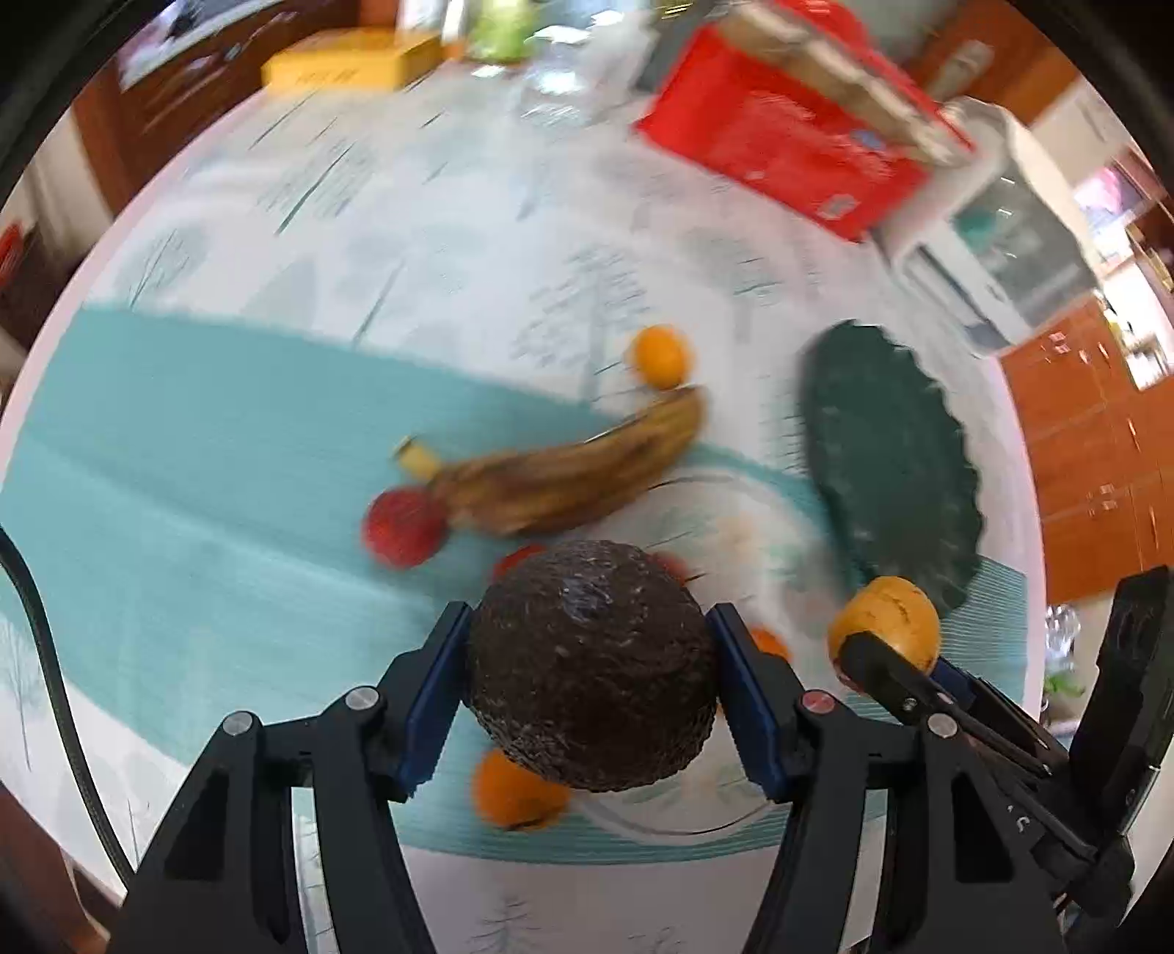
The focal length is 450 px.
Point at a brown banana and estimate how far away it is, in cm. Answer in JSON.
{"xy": [569, 485], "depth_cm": 18.1}
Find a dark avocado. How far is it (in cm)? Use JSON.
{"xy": [593, 660], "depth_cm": 8.3}
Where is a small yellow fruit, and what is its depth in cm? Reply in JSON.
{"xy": [890, 607], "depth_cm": 14.2}
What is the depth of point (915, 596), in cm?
14.4
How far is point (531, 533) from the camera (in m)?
0.194
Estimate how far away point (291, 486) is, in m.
0.176
